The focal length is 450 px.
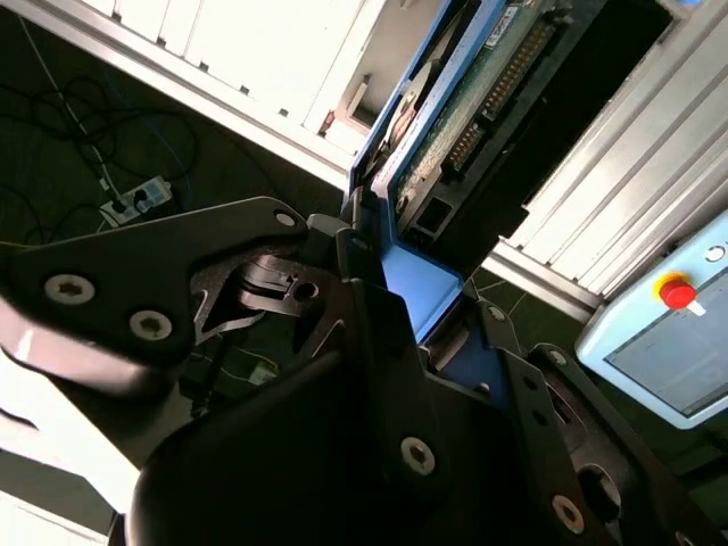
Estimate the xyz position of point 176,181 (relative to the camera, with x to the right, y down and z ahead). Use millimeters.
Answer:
(-548, -264, 1325)

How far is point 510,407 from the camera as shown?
0.09 metres

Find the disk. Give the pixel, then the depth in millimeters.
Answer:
[462,108], 125 millimeters

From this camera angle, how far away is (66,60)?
3.830 feet

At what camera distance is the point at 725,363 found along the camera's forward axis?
0.52 meters

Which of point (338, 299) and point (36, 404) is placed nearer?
point (36, 404)

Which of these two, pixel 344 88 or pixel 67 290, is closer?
pixel 67 290

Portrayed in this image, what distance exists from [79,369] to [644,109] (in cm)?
48.3

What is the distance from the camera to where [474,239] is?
12.5 cm

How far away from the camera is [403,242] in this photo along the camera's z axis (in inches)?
5.07

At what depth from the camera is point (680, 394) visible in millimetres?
539

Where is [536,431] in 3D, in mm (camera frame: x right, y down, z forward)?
(33, 31, 85)

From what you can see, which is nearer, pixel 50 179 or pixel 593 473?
pixel 593 473

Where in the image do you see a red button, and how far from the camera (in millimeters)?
(677, 294), 442 millimeters

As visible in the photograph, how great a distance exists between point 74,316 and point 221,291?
42 millimetres

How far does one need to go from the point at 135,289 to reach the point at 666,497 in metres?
0.11

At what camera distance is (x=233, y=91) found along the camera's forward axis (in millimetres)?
411

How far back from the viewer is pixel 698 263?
44.5 centimetres

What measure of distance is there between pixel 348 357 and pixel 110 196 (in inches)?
58.97
